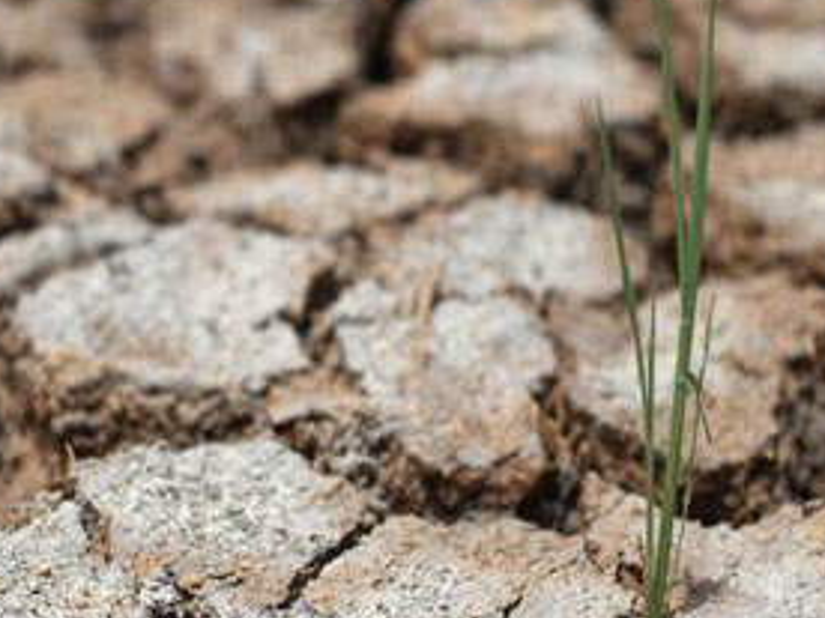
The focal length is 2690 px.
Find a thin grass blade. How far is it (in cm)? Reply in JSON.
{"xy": [635, 317], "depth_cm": 42.7}
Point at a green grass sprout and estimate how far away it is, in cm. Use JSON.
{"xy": [688, 258], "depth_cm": 43.4}
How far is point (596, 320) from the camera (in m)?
0.531
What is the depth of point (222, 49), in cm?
62.0
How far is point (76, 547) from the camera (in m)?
0.466
